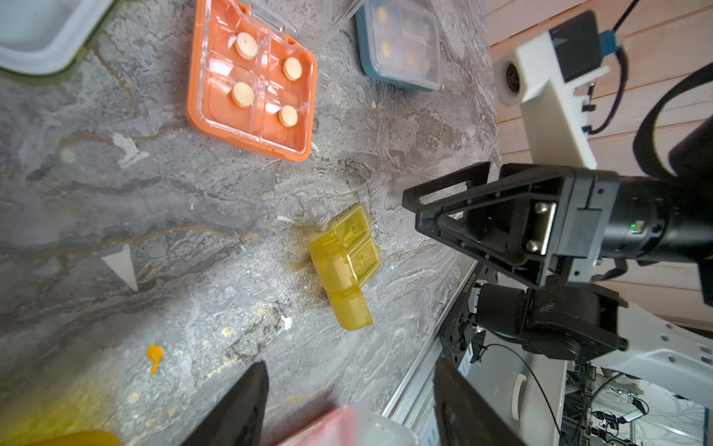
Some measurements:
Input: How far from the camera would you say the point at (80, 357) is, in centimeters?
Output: Somewhere near 10 centimeters.
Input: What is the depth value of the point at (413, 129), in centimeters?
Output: The point at (413, 129) sits about 27 centimeters away.
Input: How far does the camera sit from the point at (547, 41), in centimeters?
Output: I'd say 14 centimeters.
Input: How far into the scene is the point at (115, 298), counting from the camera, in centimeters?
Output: That's 11 centimeters.
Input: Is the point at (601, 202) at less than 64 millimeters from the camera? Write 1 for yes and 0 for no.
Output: 0
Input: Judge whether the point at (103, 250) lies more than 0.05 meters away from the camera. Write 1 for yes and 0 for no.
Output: 1
